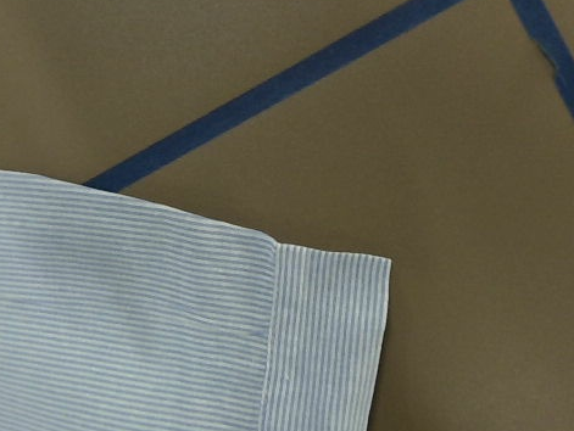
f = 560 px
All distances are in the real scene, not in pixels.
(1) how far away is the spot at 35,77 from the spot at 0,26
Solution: Around 3 centimetres
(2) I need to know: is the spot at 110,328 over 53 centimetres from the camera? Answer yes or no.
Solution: No
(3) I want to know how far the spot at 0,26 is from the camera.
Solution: Around 23 centimetres
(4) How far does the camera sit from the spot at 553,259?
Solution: Around 21 centimetres
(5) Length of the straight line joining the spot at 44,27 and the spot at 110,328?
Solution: Around 13 centimetres
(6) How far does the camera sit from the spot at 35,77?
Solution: Around 23 centimetres
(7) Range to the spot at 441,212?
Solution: Around 22 centimetres
